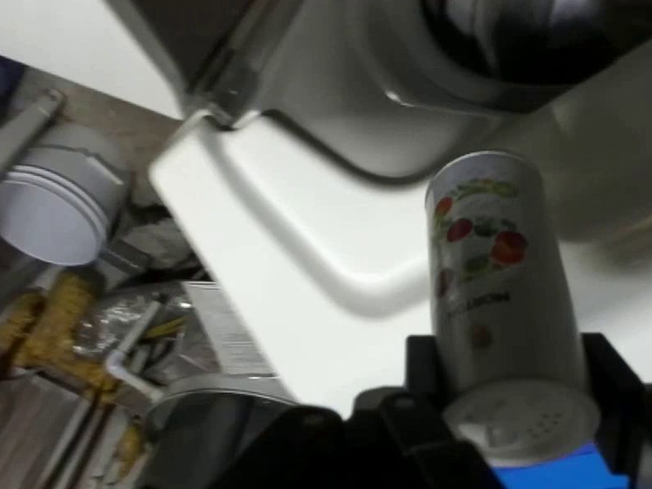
max dimension of the white container - 3.6 inches.
the white container_width - 1.4 inches.
the white container z distance from camera - 6.1 inches.
